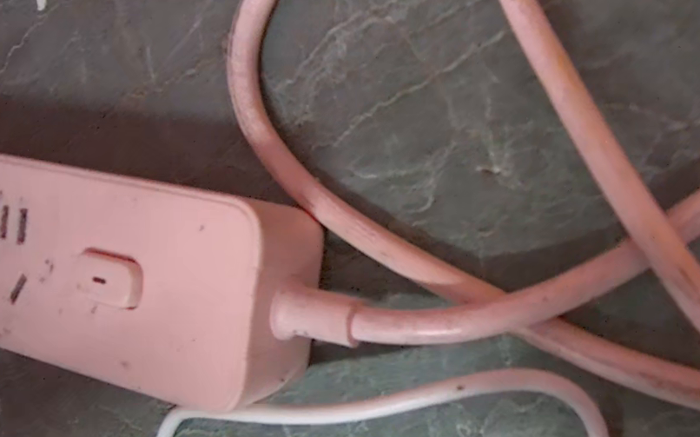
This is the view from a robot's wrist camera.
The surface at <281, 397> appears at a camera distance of 15.8 centimeters.
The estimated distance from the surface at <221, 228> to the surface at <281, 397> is 4.9 centimeters.
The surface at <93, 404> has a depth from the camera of 19.3 centimeters.
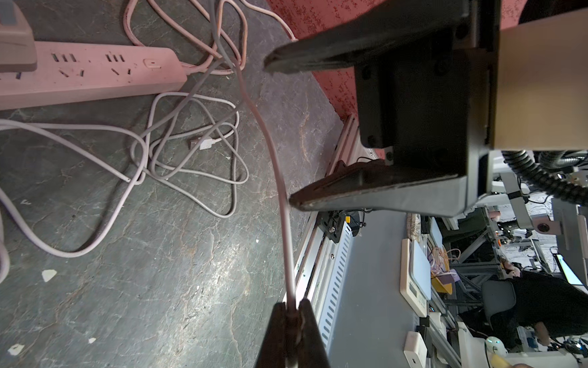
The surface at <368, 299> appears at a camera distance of 51.0 centimeters.
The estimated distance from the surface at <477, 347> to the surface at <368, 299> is 61.6 centimeters.
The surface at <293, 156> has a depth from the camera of 45.7 centimeters.
